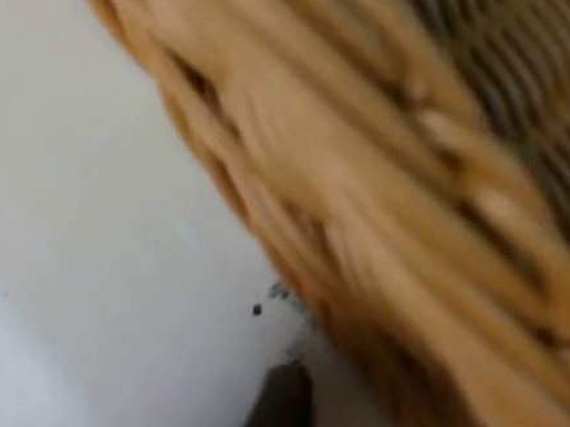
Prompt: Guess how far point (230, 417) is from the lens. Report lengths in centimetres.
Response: 13.2 cm

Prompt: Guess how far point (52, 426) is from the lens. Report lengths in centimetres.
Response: 11.8 cm

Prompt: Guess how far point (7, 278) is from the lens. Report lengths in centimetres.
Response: 12.0 cm

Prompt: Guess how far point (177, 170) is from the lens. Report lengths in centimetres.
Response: 13.4 cm

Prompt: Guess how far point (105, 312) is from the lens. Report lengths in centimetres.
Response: 12.5 cm

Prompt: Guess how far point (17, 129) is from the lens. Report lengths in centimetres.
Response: 12.4 cm

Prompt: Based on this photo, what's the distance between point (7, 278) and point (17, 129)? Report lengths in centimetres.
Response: 2.3 cm

